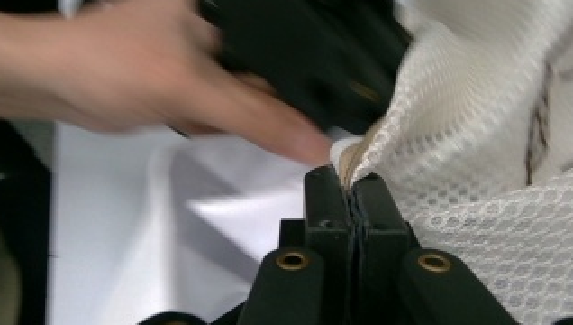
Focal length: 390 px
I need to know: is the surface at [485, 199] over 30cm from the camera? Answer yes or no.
No
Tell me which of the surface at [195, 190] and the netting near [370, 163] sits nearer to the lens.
netting near [370, 163]
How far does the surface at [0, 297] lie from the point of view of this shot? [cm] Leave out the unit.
33
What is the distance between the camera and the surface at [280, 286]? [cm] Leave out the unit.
7
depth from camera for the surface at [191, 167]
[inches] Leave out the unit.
11
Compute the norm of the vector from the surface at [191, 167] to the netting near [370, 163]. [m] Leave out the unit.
0.18
